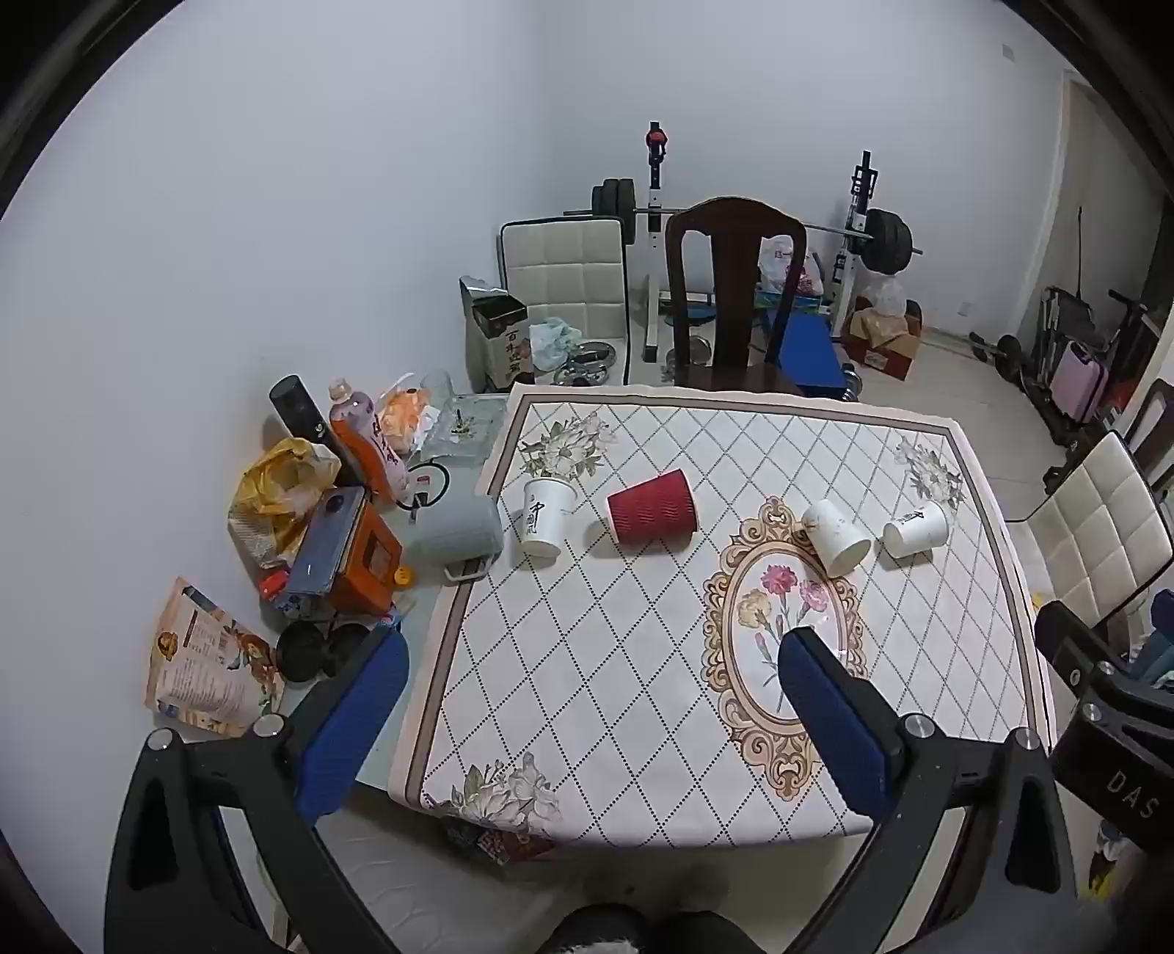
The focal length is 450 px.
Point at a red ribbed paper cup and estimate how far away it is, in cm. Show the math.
Pixel: (654, 508)
Edges: (612, 524), (692, 499)
Apparent span = sqrt((692 - 612)^2 + (524 - 499)^2) = 84 px
Real span: about 10.5 cm
Depth = focal length * real span / apparent span = 450 * 10.5 / 84 = 56.2 cm
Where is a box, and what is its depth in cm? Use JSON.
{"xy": [894, 356], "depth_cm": 183.0}
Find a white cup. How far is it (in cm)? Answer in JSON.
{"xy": [841, 544], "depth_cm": 49.6}
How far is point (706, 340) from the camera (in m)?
2.092
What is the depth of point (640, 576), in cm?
57.2
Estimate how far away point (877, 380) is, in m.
1.894
